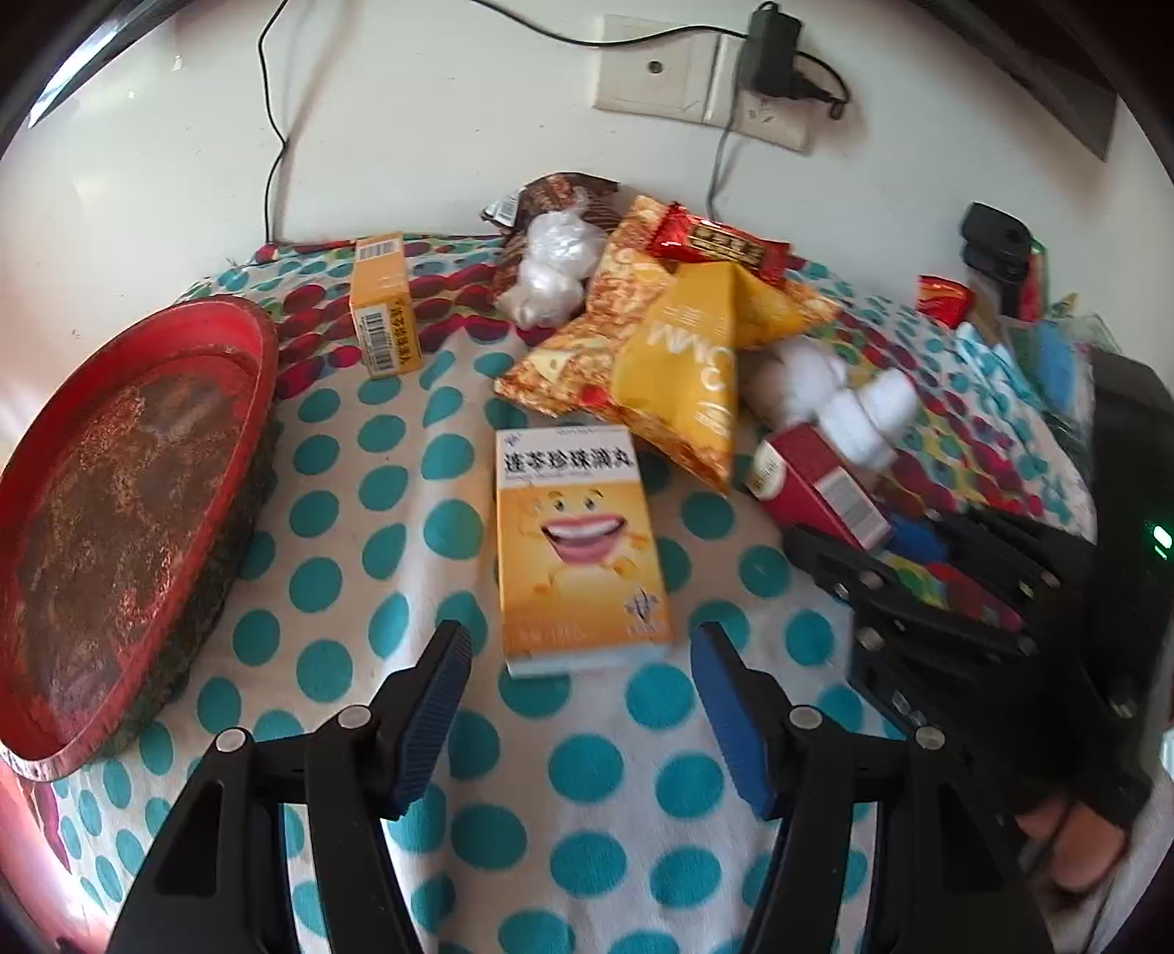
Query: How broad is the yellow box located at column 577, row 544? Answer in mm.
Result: ~49 mm
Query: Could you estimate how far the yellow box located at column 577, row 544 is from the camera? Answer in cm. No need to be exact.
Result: ~14 cm
